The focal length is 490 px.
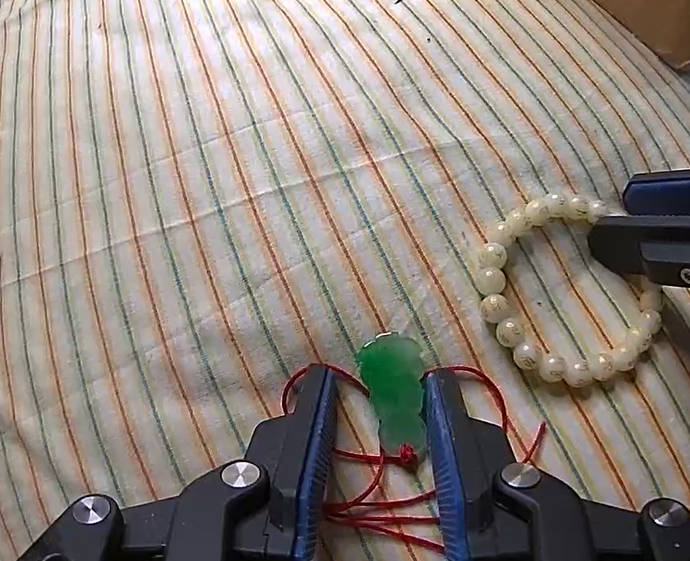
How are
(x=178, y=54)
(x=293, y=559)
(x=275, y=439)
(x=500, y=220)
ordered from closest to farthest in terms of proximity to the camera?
(x=293, y=559), (x=275, y=439), (x=500, y=220), (x=178, y=54)

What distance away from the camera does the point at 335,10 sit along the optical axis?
0.17m

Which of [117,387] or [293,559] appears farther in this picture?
[117,387]

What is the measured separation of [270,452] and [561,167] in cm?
12.1

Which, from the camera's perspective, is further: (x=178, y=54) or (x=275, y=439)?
(x=178, y=54)

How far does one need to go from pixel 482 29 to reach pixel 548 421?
142 millimetres

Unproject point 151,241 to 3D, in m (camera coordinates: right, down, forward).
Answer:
(-0.058, -0.011, 0.140)

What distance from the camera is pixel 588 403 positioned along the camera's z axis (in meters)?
0.12

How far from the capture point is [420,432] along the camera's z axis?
116 mm

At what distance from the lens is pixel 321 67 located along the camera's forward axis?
16.1cm

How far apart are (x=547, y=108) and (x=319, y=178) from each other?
0.270 feet

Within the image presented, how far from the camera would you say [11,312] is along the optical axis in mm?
133

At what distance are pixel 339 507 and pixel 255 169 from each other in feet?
0.33

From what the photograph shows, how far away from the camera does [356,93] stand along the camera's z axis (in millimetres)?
155

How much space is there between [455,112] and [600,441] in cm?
11.1

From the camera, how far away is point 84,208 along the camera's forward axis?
0.479ft

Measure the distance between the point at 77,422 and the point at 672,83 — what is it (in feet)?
0.80

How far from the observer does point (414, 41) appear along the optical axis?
6.49 inches

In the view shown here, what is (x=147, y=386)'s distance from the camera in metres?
0.12

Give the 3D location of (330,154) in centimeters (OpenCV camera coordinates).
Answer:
(-0.5, -3.8, 14.7)

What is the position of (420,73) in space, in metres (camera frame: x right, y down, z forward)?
(0.026, -0.071, 0.159)

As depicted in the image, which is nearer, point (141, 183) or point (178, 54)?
point (141, 183)

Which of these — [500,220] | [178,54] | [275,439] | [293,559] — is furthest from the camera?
[178,54]
